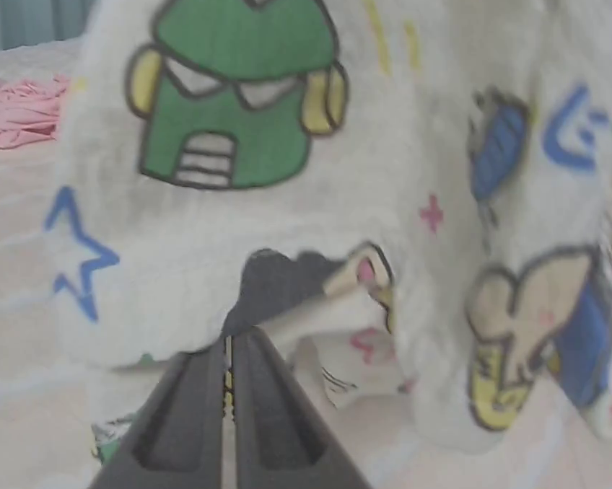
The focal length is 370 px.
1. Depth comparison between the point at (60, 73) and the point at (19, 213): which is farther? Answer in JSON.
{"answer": "point at (60, 73)"}
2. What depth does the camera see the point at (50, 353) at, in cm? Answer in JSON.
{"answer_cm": 23.5}
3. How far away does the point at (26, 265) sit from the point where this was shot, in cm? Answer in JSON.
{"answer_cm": 28.3}
